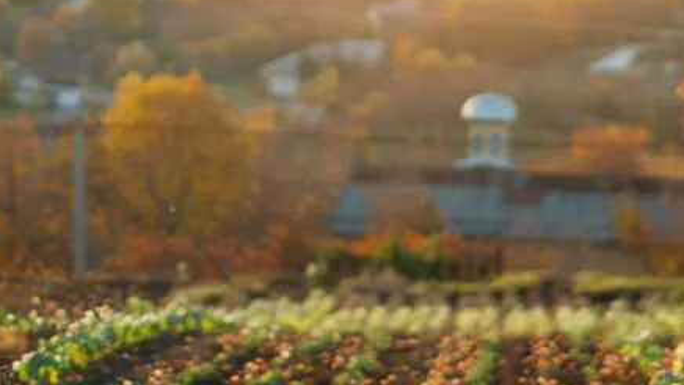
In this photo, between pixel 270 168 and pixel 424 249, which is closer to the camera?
pixel 424 249

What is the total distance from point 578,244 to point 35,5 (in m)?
27.7

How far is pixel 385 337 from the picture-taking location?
19857mm

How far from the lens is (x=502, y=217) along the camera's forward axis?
54850 mm

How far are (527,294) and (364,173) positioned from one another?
91.8ft

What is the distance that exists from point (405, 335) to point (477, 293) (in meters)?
10.5

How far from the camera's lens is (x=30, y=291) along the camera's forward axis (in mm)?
26877

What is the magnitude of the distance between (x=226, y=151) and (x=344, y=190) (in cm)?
402

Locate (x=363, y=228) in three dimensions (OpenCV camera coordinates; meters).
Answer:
(0.66, 1.12, 54.16)

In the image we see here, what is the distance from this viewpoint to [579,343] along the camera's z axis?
64.3 ft

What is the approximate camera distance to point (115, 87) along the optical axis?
76489 mm

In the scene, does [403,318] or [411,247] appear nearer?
[403,318]

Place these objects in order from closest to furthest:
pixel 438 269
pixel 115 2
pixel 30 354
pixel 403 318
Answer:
pixel 30 354
pixel 403 318
pixel 438 269
pixel 115 2

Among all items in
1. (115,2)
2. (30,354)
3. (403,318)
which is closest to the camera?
(30,354)

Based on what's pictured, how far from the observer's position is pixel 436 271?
121 ft

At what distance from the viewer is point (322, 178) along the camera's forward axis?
5899 cm

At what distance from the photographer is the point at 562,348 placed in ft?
63.2

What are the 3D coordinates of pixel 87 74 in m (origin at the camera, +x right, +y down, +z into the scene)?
(-11.17, -5.14, 77.80)

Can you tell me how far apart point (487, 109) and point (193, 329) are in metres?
41.8

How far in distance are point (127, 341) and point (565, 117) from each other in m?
61.5

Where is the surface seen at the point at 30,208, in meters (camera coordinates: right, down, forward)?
(-9.56, 0.50, 54.35)

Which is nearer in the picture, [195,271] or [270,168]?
[195,271]

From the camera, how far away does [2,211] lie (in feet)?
175
